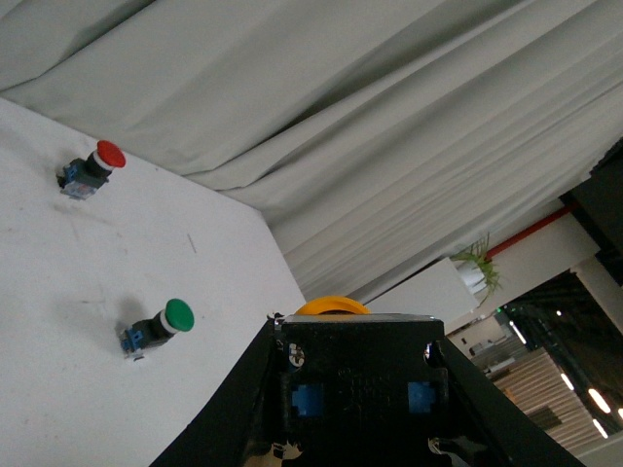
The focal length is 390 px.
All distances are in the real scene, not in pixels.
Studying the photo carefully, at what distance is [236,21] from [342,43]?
0.609 ft

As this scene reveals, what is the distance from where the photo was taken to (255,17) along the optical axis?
48.5 centimetres

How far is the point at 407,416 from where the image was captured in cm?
7.5

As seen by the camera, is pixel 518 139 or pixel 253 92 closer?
pixel 253 92

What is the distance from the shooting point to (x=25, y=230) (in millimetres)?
388

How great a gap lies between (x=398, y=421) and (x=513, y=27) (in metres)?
0.85

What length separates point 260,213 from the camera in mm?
1072

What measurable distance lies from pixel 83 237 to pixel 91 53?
211 mm

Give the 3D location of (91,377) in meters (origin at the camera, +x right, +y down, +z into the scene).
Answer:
(-0.208, 0.131, 0.362)

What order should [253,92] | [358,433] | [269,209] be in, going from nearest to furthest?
[358,433]
[253,92]
[269,209]

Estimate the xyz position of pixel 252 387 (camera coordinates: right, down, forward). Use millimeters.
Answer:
(-11, 27, 71)

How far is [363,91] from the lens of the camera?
704 millimetres

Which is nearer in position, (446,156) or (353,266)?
(446,156)

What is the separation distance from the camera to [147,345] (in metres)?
0.40

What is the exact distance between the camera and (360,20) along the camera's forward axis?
22.27 inches

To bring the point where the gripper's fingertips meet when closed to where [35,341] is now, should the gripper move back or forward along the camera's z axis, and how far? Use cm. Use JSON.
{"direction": "forward", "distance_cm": 23.4}

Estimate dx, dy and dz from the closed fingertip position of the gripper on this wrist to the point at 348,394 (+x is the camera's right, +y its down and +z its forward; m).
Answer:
(-0.002, 0.009, -0.026)

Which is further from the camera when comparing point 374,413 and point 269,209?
point 269,209

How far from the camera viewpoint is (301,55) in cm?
58.4

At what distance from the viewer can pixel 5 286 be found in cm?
33.9

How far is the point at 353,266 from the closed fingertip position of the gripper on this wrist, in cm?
147.7

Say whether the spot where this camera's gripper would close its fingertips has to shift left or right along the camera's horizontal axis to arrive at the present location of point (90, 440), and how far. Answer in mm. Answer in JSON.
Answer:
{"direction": "left", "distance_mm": 199}

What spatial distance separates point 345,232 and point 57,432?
101.3 centimetres

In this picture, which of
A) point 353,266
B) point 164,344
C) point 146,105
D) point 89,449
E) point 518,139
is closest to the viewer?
point 89,449

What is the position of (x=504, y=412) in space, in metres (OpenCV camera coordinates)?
(0.034, 0.031, 0.068)

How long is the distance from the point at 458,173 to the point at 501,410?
4.118ft

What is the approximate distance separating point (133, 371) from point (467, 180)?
1185 millimetres
